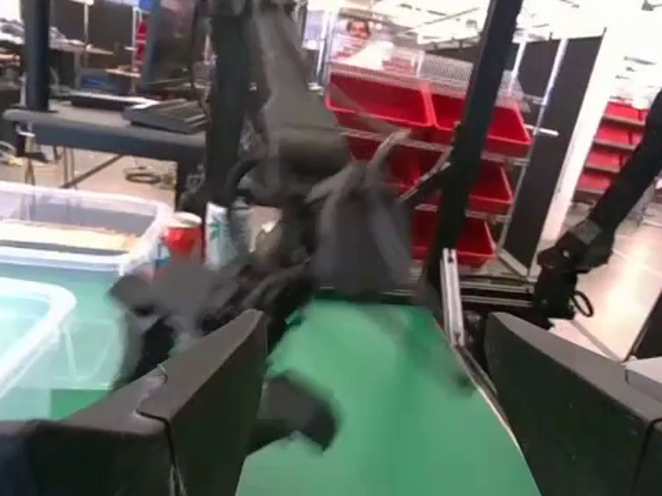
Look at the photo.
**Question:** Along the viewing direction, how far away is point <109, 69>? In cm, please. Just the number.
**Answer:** 424.3

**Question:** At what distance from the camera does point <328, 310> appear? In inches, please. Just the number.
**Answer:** 26.9

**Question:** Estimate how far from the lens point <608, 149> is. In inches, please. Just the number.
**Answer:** 137.4

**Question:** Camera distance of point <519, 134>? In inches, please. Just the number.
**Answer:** 101.7

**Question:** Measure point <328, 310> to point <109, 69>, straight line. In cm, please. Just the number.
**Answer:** 449.8

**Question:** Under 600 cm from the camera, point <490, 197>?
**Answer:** yes

